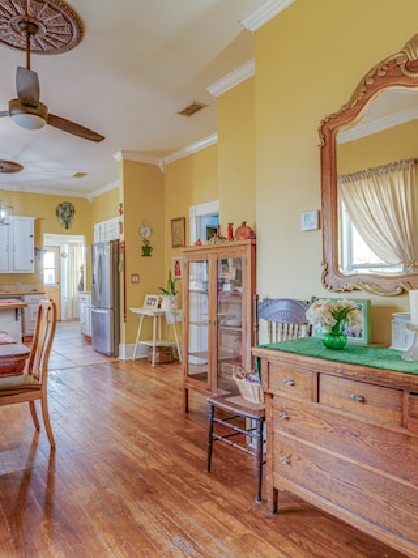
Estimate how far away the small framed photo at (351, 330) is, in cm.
211.5
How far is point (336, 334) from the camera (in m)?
1.962
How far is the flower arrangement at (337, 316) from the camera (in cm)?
192.7
